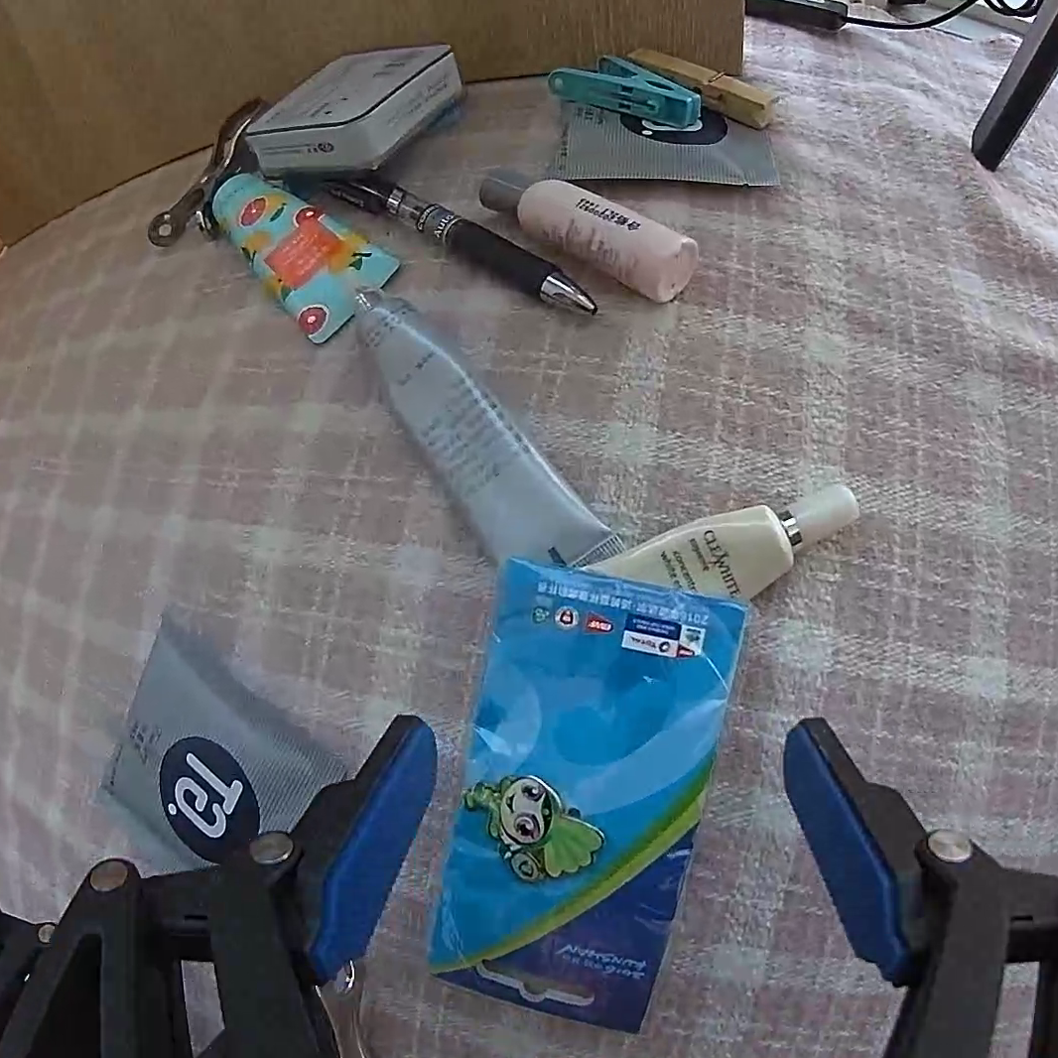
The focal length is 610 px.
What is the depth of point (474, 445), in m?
0.145
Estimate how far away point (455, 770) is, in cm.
13.7
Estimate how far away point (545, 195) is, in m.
0.152
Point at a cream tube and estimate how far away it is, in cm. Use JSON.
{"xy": [735, 553], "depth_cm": 13.1}
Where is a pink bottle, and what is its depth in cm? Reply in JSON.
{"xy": [642, 253], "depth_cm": 14.3}
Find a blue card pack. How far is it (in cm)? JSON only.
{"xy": [608, 679], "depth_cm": 13.0}
